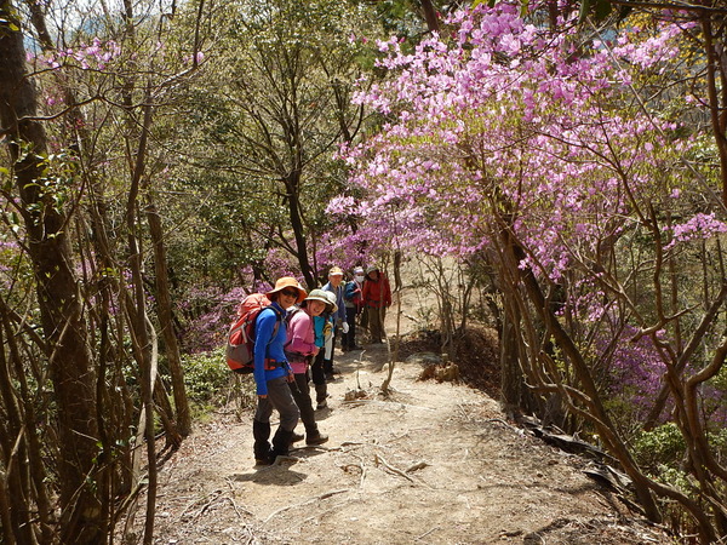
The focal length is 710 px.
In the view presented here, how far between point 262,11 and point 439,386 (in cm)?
889

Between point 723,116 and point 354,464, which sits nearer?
point 723,116

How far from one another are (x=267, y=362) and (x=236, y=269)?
1177 cm

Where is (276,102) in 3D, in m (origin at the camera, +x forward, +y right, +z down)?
(15.97, -1.94, -3.81)

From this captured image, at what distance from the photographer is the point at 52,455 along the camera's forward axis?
4.90m

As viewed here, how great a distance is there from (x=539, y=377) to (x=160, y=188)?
6.18 metres

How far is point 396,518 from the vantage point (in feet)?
18.0

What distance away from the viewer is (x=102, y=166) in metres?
5.91

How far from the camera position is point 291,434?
687cm

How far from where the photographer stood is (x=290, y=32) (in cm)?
1506

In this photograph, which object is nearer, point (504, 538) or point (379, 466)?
point (504, 538)

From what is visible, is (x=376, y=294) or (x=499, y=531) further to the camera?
(x=376, y=294)

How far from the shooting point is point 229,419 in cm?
1019

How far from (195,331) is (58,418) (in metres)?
13.9

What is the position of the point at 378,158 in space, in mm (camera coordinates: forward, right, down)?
(9430, 200, -1513)

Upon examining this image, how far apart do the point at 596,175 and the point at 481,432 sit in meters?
3.06

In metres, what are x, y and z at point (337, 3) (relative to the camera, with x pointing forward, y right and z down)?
(15.79, -0.58, -5.96)

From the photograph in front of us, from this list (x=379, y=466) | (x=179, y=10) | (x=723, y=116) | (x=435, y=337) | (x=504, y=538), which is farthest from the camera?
(x=435, y=337)

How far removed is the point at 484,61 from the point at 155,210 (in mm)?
4426

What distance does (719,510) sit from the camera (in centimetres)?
534

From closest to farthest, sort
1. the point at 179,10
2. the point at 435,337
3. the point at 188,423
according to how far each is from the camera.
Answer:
1. the point at 188,423
2. the point at 179,10
3. the point at 435,337

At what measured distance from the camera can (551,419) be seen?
8.98 metres

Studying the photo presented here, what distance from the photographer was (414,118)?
8547 mm
